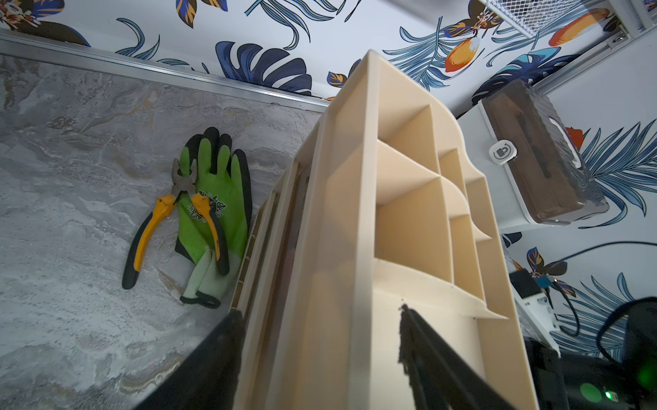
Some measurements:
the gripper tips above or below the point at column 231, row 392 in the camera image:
above
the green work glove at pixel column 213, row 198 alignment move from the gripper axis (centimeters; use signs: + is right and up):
-15.5, -6.4
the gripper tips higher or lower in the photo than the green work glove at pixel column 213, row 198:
lower
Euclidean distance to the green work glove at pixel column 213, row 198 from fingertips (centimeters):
28.0
